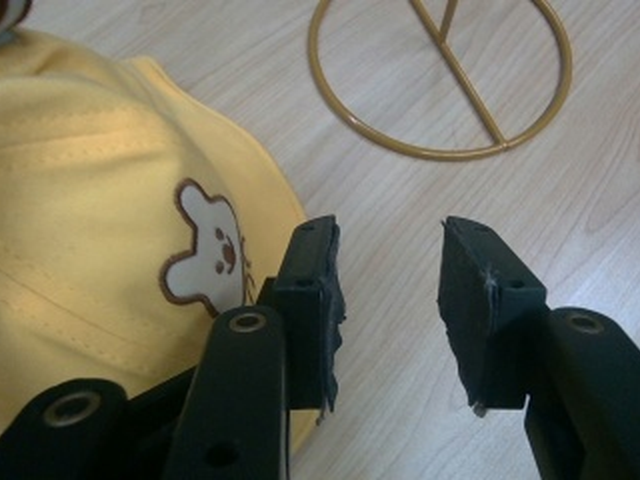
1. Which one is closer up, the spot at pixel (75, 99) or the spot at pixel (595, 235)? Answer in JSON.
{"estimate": "spot at pixel (75, 99)"}
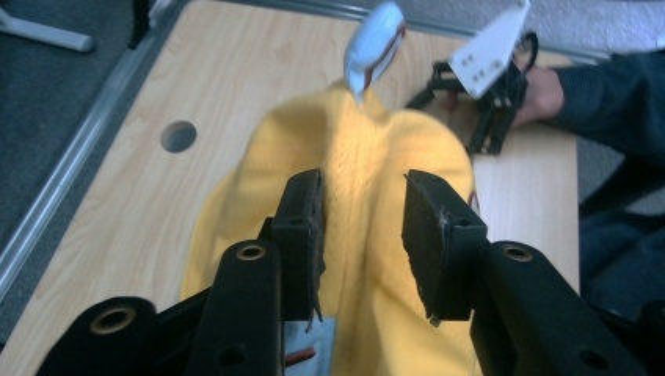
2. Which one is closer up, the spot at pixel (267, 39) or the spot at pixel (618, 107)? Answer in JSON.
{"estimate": "spot at pixel (618, 107)"}
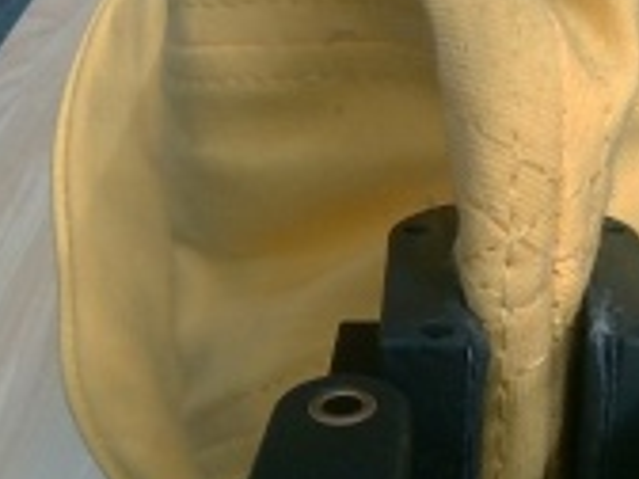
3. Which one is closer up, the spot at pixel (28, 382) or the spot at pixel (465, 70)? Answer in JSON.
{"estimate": "spot at pixel (465, 70)"}
